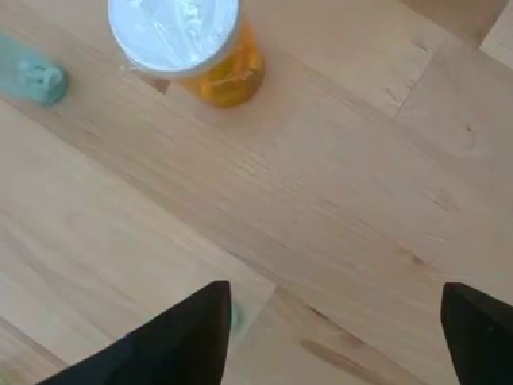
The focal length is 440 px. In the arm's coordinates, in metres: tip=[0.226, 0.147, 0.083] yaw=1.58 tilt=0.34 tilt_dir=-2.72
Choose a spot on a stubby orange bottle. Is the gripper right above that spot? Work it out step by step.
Stubby orange bottle: at (184, 29)
Where the gripper would land: (352, 253)
Gap right in the picture ≈ -0.053 m
Gap up in the picture ≈ 0.079 m
Picture right, in the arm's axes = (cos(yaw), sin(yaw)) = (cos(1.58), sin(1.58)) = (-0.009, 1.000)
Picture up, in the arm's axes = (-sin(yaw), cos(yaw)) = (-1.000, -0.009)
Move = gap right · picture right + gap up · picture up = -0.053 · (-0.009, 1.000) + 0.079 · (-1.000, -0.009) = (-0.079, -0.054) m
Target = tip + move = (0.226, 0.147) + (-0.079, -0.054) = (0.147, 0.093) m
Distance to move = √((-0.079)² + (-0.054)²) = 0.096 m
Lined up (within 0.02 m)? 0.096 ≥ 0.02, so no
